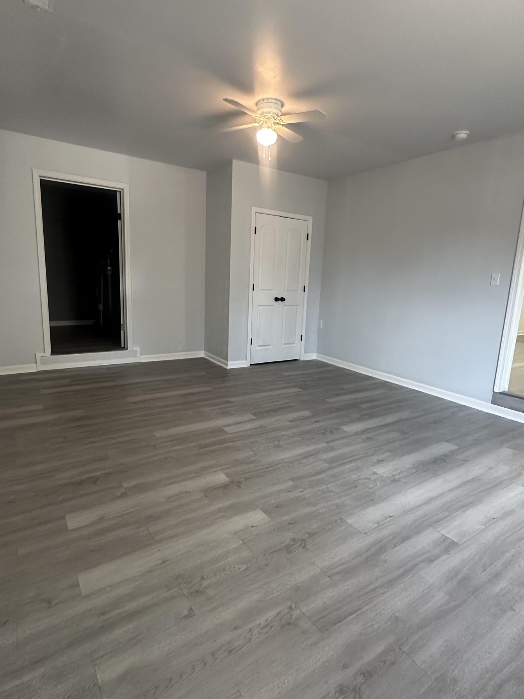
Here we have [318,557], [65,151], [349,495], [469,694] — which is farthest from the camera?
[65,151]

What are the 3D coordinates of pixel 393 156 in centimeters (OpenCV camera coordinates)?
(152, -225, 433)

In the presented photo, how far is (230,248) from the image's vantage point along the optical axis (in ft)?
16.0

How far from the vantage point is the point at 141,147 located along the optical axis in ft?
14.2

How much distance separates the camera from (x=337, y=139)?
3822 mm

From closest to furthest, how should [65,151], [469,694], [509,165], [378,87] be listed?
1. [469,694]
2. [378,87]
3. [509,165]
4. [65,151]

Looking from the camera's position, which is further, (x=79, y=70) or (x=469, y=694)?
(x=79, y=70)

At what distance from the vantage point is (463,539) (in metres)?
1.95

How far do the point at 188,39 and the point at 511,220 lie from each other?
3.24 m

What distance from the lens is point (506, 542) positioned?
195 cm

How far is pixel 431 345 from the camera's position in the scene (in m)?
4.39

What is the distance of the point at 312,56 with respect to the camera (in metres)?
2.41

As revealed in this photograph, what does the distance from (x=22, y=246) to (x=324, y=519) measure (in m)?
4.42

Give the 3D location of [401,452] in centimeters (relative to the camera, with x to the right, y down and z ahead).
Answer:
(107, 79, 287)

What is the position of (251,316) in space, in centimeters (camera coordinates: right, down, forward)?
(-15, -47, 523)

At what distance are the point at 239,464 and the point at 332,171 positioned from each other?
4.19 m

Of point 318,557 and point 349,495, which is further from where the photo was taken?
point 349,495

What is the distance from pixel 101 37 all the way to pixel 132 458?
272 centimetres

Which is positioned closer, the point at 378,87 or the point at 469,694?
the point at 469,694

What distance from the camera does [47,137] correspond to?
417 cm

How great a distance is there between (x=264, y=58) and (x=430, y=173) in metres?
2.65

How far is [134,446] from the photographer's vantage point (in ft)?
9.03

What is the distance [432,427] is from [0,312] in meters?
4.82
